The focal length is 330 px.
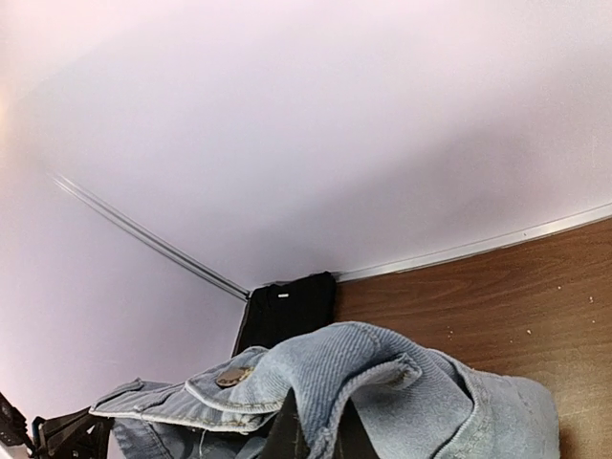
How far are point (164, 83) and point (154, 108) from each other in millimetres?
61

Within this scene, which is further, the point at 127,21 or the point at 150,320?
the point at 150,320

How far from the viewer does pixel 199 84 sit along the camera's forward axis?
41.8 cm

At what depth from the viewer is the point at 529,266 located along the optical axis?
458 mm

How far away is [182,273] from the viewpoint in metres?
0.906

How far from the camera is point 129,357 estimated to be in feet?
2.336

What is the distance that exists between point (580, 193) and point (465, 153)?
0.753 ft

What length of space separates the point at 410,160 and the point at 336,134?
11.6 centimetres

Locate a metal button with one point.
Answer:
[228, 379]

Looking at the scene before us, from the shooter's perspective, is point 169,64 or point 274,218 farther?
point 274,218

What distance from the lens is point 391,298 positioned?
62.9 cm

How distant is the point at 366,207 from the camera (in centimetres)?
56.3

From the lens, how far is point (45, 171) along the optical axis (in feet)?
2.118

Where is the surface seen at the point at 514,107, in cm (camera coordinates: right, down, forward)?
(26.0, -15.3, 33.7)

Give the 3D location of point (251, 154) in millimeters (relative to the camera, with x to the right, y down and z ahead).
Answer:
(-98, -120, 519)

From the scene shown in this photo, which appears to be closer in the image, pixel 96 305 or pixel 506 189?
pixel 506 189

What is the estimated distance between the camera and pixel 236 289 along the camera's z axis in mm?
1014

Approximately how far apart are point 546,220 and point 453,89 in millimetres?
314
